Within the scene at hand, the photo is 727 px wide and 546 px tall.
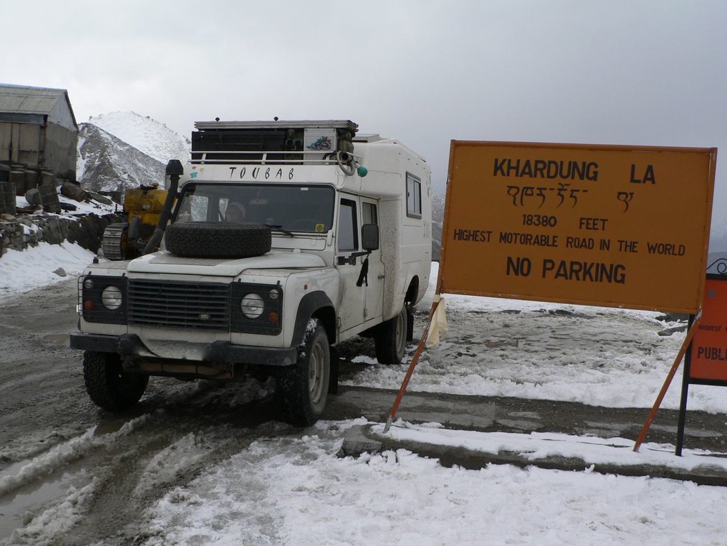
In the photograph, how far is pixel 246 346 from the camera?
15.7 feet

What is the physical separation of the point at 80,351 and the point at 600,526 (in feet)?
21.0

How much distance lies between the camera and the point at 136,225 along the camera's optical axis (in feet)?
19.9

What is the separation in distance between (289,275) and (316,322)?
645mm

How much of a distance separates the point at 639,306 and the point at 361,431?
2.47 meters

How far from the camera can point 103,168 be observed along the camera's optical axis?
241 feet

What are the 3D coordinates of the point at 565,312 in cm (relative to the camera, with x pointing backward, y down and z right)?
(-1323, 83, 427)

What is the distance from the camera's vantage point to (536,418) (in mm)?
5965

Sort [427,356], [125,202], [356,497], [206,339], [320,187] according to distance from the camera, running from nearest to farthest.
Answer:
1. [356,497]
2. [206,339]
3. [320,187]
4. [427,356]
5. [125,202]

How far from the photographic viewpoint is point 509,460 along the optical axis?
4.71 meters

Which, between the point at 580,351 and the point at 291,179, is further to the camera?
the point at 580,351

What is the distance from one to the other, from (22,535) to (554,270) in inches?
163

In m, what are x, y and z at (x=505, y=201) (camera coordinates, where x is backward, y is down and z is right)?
(-5.27, -0.60, 1.20)

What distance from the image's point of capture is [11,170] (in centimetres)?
2042

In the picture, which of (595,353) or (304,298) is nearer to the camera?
(304,298)

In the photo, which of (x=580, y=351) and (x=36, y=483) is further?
(x=580, y=351)

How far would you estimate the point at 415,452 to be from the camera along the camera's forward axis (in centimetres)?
482

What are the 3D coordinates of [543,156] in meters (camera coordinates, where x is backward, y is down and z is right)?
(-5.20, -0.96, 1.49)

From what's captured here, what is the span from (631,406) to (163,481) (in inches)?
185

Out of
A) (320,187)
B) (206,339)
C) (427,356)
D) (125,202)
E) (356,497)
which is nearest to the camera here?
(356,497)

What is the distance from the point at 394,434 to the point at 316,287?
137cm

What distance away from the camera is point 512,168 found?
17.2ft

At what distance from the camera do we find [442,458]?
4.75m
